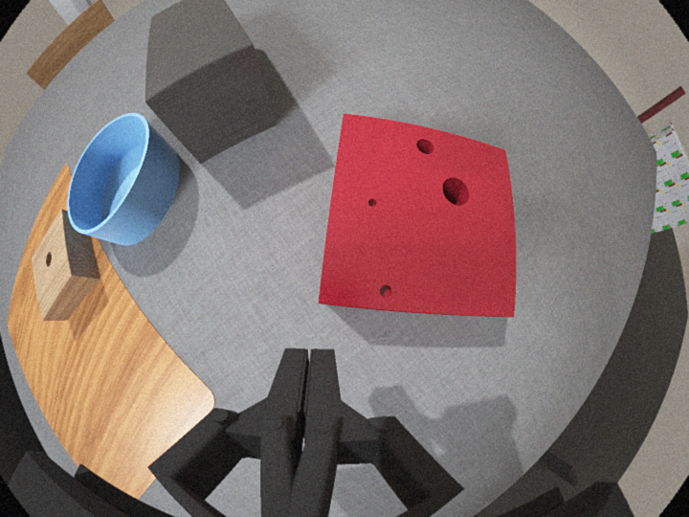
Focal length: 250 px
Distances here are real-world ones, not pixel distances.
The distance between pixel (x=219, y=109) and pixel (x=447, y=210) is 6.0 in.
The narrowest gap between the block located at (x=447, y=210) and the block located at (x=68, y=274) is 8.1 in.
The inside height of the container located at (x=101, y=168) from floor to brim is 1.7 in.
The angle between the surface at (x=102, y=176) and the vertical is 1 deg.
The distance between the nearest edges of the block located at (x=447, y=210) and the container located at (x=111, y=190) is 5.1 in.
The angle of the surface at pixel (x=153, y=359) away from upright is 90 deg.
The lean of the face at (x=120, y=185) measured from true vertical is 90 deg.
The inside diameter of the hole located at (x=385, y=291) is 0.2 in.
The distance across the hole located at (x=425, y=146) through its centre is 0.4 in.
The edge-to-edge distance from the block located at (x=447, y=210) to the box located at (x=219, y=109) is 2.4 in.
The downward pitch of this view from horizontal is 81 deg.
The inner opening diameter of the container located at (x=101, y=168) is 3.8 in.
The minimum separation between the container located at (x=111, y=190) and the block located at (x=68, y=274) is 1.0 in.
